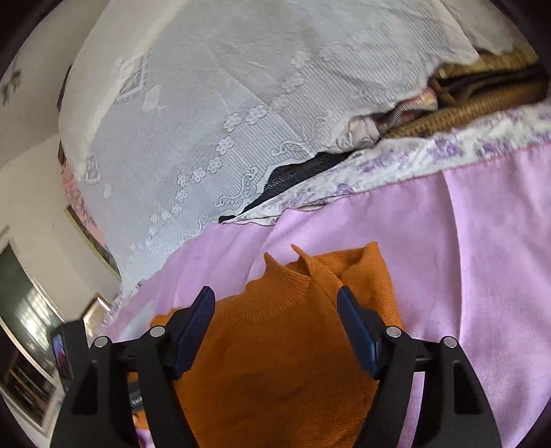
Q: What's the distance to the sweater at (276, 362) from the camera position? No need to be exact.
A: It's 6in away.
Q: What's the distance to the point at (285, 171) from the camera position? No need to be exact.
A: It's 19in away.
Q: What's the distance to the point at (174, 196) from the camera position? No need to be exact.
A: It's 24in away.
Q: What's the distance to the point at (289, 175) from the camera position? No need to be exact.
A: It's 19in away.
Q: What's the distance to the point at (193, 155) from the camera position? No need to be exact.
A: It's 20in away.
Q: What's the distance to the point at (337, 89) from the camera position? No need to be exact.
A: It's 13in away.
